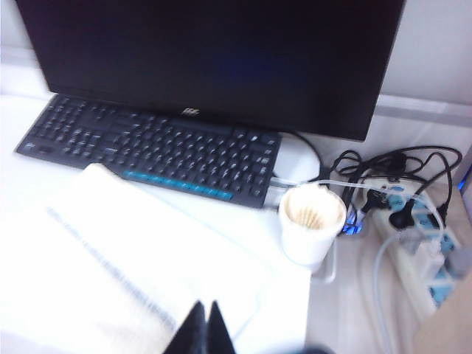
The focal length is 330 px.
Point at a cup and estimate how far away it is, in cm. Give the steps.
Location: (312, 212)
Edge pixels: (287, 256), (326, 187)
Span in the image = sqrt((326 - 287)^2 + (256 - 187)^2) = 79 px
Real span: about 10.1 cm
Depth = focal length * real span / span in the image = 330 * 10.1 / 79 = 42.2 cm
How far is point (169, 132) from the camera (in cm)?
57.5
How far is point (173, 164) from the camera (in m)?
0.540
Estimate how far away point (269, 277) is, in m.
0.416
